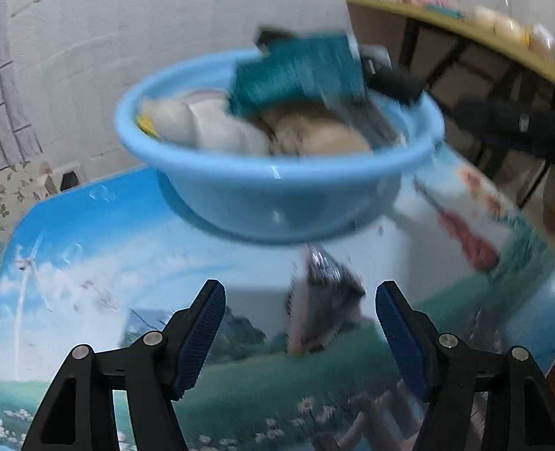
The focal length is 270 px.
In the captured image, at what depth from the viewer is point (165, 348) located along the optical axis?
0.234ft

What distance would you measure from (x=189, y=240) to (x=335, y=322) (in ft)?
0.405

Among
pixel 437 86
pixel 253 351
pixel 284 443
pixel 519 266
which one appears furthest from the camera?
pixel 437 86

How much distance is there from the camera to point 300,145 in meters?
0.151

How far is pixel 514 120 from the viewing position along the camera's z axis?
2.95 inches

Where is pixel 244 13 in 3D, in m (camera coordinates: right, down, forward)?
(-0.089, -0.498, 0.494)

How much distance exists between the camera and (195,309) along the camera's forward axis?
8.9 centimetres

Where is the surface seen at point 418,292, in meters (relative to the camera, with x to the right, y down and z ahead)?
(0.099, 0.049, 0.170)

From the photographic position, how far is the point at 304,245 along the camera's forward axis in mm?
200

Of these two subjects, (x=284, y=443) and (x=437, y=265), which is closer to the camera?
(x=284, y=443)

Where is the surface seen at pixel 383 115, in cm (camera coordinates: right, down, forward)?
(7.7, -8.0, 17.6)

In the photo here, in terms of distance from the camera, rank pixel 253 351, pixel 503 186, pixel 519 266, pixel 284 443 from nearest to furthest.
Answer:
pixel 284 443
pixel 253 351
pixel 519 266
pixel 503 186

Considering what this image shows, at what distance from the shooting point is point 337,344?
148mm

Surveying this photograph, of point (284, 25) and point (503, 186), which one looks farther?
point (503, 186)

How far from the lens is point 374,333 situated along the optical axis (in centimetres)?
15.2

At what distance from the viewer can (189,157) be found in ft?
0.360

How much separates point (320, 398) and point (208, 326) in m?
0.081

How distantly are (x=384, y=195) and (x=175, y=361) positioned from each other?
0.747ft

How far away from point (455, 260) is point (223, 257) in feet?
0.609

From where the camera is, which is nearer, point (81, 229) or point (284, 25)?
point (81, 229)

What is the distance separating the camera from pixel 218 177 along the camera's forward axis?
107 mm

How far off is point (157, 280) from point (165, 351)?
119 millimetres

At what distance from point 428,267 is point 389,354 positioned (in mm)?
80
